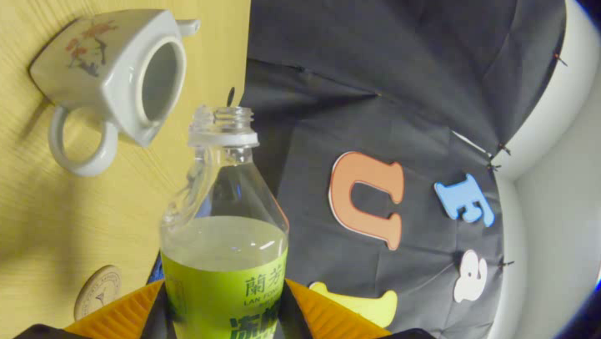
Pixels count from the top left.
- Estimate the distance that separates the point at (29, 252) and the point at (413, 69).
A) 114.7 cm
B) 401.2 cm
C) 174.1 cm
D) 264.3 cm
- A) 114.7 cm
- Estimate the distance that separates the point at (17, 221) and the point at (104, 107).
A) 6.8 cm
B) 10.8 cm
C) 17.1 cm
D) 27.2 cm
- B) 10.8 cm
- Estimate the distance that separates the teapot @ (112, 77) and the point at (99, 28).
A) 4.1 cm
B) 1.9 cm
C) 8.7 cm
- A) 4.1 cm
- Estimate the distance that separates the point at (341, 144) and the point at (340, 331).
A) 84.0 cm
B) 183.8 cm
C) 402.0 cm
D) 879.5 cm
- A) 84.0 cm
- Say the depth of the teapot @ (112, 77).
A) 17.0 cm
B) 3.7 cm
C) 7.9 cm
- C) 7.9 cm
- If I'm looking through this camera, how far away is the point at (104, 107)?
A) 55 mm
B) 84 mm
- B) 84 mm
